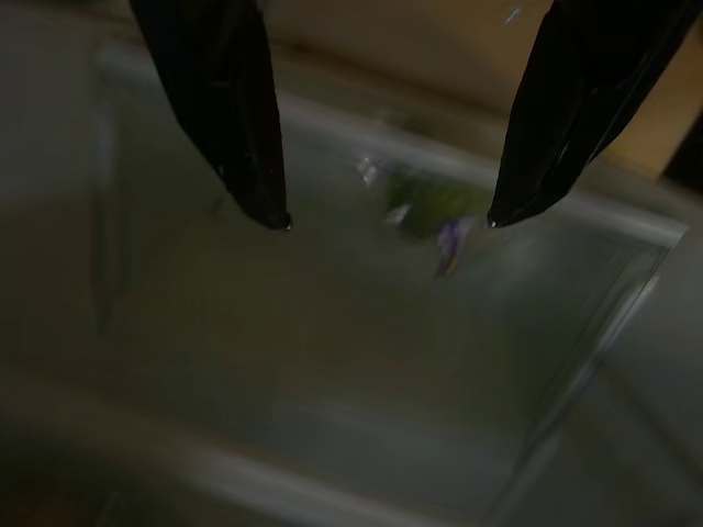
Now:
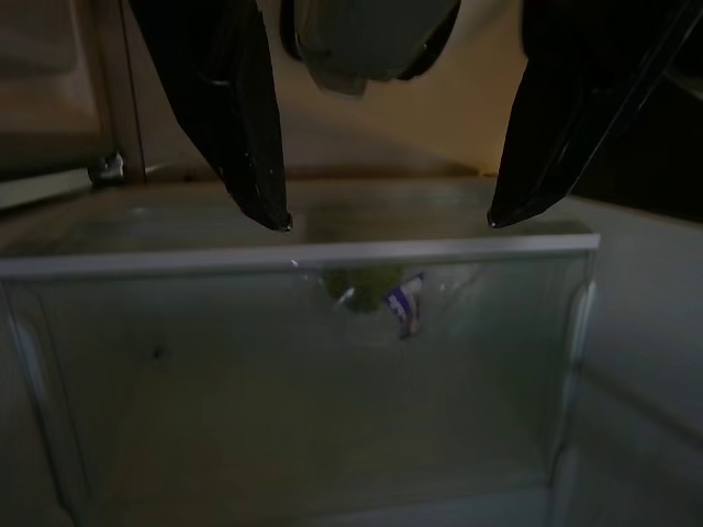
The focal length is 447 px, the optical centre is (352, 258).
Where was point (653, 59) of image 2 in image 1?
on the gripper
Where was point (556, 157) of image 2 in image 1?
on the gripper
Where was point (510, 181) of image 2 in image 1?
on the gripper
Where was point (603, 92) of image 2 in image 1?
on the gripper
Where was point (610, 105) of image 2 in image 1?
on the gripper
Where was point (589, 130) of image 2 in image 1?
on the gripper
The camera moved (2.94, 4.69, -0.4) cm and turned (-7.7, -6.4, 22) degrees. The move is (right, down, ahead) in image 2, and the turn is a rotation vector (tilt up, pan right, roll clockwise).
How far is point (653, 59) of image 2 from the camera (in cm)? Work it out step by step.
Match in image 1: it moves with the camera, so can't triangulate
Estimated depth: about 6.5 cm
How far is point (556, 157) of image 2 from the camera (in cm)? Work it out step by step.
Match in image 1: it moves with the camera, so can't triangulate
Estimated depth: about 8.2 cm
